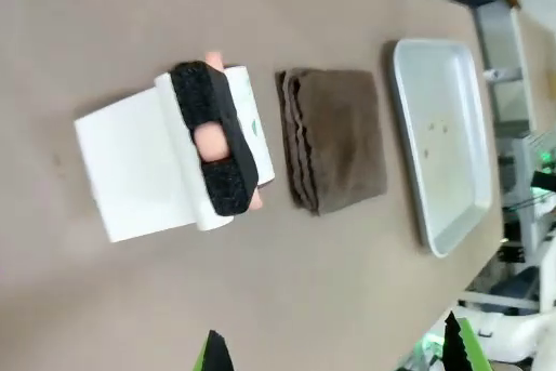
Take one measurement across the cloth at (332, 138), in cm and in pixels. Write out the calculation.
Actual size: about 16.7 cm
Edges: (325, 71), (341, 207)
Apparent size = sqrt((341 - 325)^2 + (207 - 71)^2) = 137 px
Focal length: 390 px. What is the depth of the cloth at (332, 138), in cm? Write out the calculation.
Depth = focal length * actual size / apparent size = 390 * 16.7 / 137 = 47.5 cm
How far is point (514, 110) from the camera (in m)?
2.984
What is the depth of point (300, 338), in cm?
44.4
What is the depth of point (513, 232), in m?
2.038
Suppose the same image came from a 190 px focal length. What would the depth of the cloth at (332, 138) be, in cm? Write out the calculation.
Depth = focal length * actual size / apparent size = 190 * 16.7 / 137 = 23.2 cm
